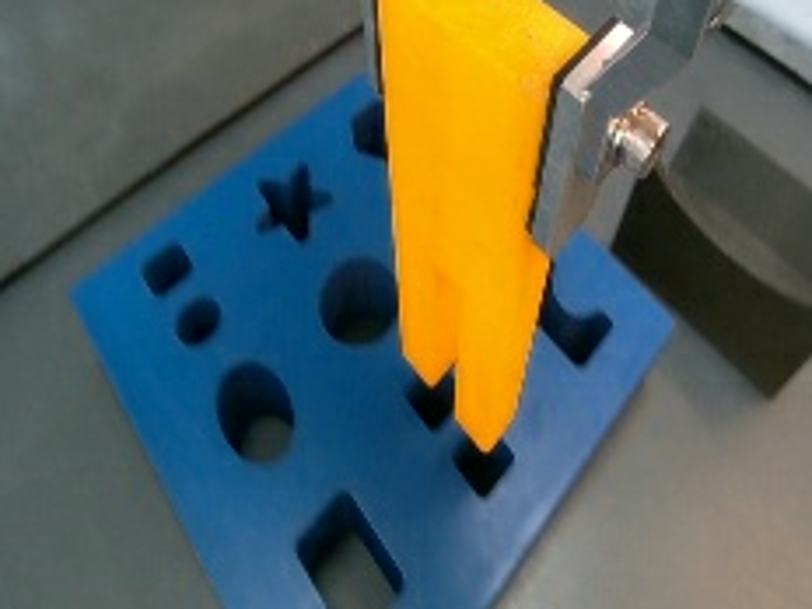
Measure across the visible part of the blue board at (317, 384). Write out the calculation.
Real size ≈ 23.4 cm
Edges: (126, 251), (533, 536)
Size in the image = sqrt((533 - 126)^2 + (536 - 251)^2) = 497 px
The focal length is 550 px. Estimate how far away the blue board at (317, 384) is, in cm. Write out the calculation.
Depth = focal length * real size / size in the image = 550 * 23.4 / 497 = 25.9 cm
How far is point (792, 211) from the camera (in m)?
0.36
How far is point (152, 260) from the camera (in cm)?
29.3
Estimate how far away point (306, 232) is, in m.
0.35
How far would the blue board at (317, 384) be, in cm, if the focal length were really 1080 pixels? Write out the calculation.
Depth = focal length * real size / size in the image = 1080 * 23.4 / 497 = 50.8 cm
